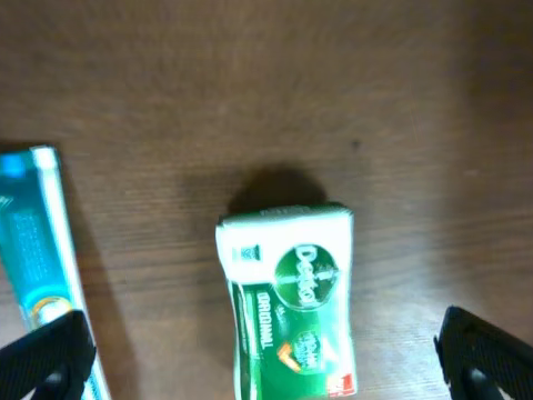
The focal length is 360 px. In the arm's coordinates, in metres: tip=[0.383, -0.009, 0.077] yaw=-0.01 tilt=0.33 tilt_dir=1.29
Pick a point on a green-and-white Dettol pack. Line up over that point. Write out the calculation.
Green-and-white Dettol pack: pixel (285, 243)
Going straight down, the gripper lands at: (254, 269)
Gap right in the picture ≈ 0.012 m
Gap up in the picture ≈ 0.010 m
Picture right, in the arm's axes = (cos(yaw), sin(yaw)) = (cos(-0.01), sin(-0.01)) = (1.000, -0.010)
Picture up, in the arm's axes = (-sin(yaw), cos(yaw)) = (0.010, 1.000)
Move = gap right * picture right + gap up * picture up = 0.012 * (1.000, -0.010) + 0.010 * (0.010, 1.000) = (0.012, 0.010) m
Goal = tip + move = (0.383, -0.009) + (0.012, 0.010) = (0.395, 0.001) m
Distance to move = sqrt(0.012^2 + 0.010^2) = 0.016 m
Lined up already (within 0.02 m)? 0.016 < 0.02, so yes
